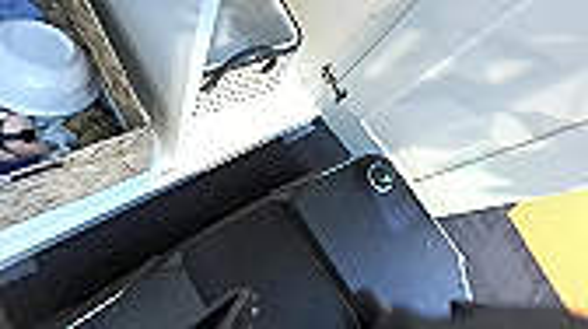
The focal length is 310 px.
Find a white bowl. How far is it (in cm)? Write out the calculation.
Location: (43, 64)
Edges: (49, 26), (49, 117)
Size in pixels = 117 − 26 = 91 px
Physical size ≈ 15.3 cm
Depth = focal length × physical size ÷ size in pixels = 310 × 15.3 ÷ 91 = 52.1 cm
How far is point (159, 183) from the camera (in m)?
0.645
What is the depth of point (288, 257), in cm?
52.8
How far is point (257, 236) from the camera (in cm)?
53.2
